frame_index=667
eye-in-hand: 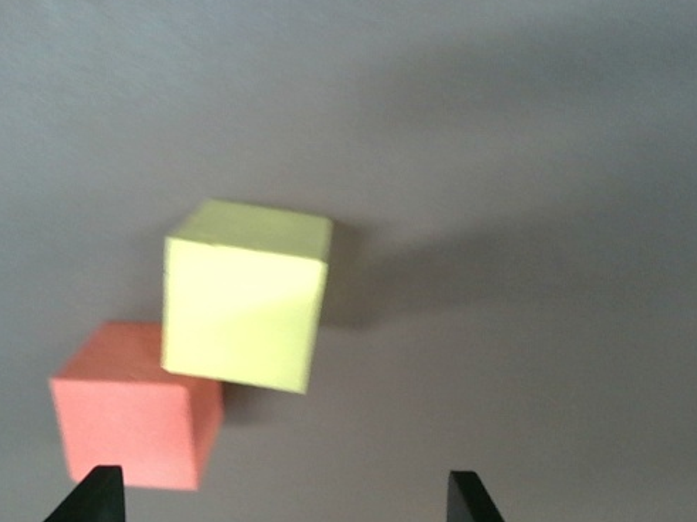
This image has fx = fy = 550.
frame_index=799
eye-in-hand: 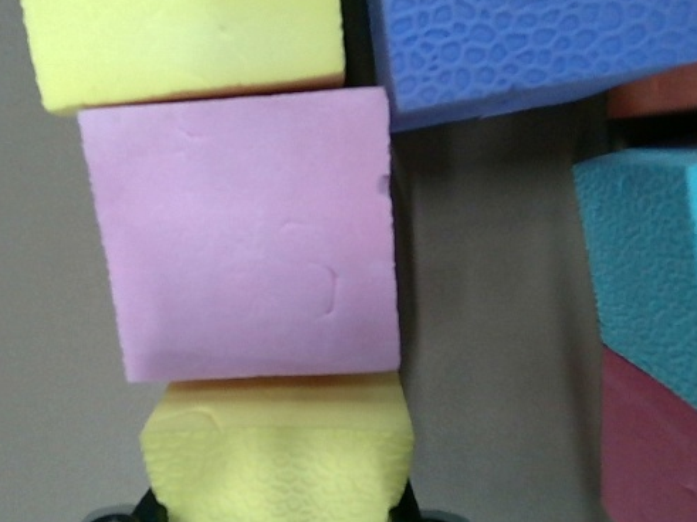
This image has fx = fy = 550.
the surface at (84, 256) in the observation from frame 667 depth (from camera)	275 mm.
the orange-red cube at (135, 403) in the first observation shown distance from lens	238 mm.
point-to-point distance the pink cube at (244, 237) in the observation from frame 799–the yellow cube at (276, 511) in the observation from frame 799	60 mm.
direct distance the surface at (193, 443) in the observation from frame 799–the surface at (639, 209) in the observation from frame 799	118 mm.
